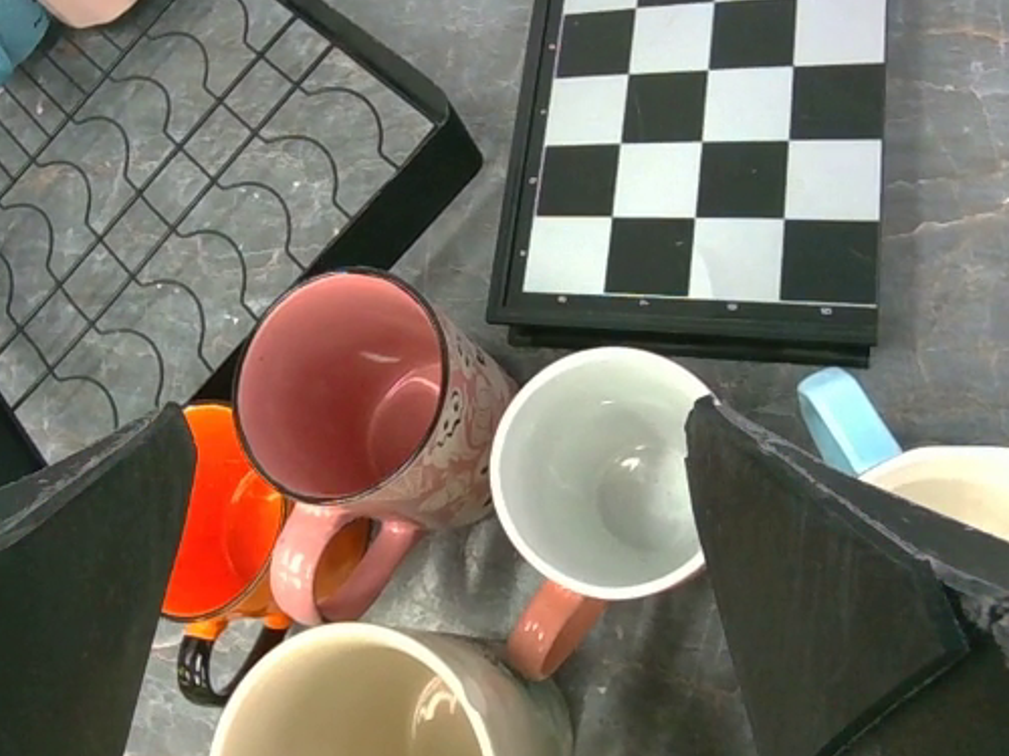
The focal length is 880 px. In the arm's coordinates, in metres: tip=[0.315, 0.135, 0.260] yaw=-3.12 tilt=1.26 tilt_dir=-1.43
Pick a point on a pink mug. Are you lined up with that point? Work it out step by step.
Pink mug: pixel (376, 394)
Going straight down, the gripper lands at: (630, 549)
Error right in the image ≈ -0.108 m
Error up in the image ≈ 0.071 m
Image right, in the arm's axes = (cos(yaw), sin(yaw)) = (cos(-3.12), sin(-3.12)) = (-1.000, -0.022)
Image up, in the arm's axes = (-sin(yaw), cos(yaw)) = (0.022, -1.000)
Move = error right × image right + error up × image up = -0.108 × (-1.000, -0.022) + 0.071 × (0.022, -1.000) = (0.110, -0.069) m
Target = tip + move = (0.315, 0.135) + (0.110, -0.069) = (0.425, 0.066) m
Distance to move = √(0.110² + (-0.069)²) = 0.130 m
Lined up (within 0.02 m)? 0.130 ≥ 0.02, so no
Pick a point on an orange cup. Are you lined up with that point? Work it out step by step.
Orange cup: pixel (239, 513)
Going straight down, the gripper lands at: (630, 549)
Error right in the image ≈ -0.179 m
Error up in the image ≈ 0.021 m
Image right, in the arm's axes = (cos(yaw), sin(yaw)) = (cos(-3.12), sin(-3.12)) = (-1.000, -0.022)
Image up, in the arm's axes = (-sin(yaw), cos(yaw)) = (0.022, -1.000)
Move = error right × image right + error up × image up = -0.179 × (-1.000, -0.022) + 0.021 × (0.022, -1.000) = (0.179, -0.017) m
Target = tip + move = (0.315, 0.135) + (0.179, -0.017) = (0.494, 0.118) m
Distance to move = √(0.179² + (-0.017)²) = 0.180 m
Lined up (within 0.02 m)? 0.180 ≥ 0.02, so no
